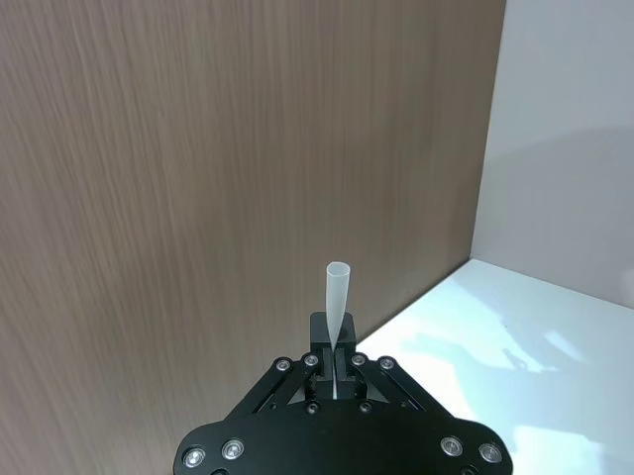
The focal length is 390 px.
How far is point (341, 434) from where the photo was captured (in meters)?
0.10

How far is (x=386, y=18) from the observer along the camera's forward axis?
1.289 feet

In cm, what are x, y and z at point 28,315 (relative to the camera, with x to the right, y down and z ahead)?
(-17.7, 4.7, 23.7)

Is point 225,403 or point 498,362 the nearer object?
point 225,403

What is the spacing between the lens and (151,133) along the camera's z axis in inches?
10.30

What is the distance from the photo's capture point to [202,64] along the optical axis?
0.898ft

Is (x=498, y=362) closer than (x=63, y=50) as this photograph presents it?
No

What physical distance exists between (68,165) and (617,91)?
62.5 centimetres

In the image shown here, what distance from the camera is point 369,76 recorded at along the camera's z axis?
1.312 ft

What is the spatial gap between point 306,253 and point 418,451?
0.31 metres

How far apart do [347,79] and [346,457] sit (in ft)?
1.15

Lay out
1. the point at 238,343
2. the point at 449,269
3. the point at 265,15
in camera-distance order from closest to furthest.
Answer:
the point at 265,15 → the point at 238,343 → the point at 449,269

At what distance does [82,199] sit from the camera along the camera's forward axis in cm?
24.2

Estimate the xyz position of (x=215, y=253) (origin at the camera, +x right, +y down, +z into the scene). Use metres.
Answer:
(-0.084, 0.012, 0.328)

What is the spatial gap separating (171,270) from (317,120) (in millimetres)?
189

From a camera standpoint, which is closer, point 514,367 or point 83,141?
point 83,141

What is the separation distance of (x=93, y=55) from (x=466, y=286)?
0.62m

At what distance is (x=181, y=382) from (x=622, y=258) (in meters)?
0.63

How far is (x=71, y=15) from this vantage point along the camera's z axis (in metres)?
0.21

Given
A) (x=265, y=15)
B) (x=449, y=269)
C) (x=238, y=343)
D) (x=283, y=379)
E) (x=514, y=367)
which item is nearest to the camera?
(x=283, y=379)

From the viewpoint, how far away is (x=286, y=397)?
130mm

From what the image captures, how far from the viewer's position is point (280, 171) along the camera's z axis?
35.4cm

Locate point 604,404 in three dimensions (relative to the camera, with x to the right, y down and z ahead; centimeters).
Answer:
(32.6, 18.6, 43.6)
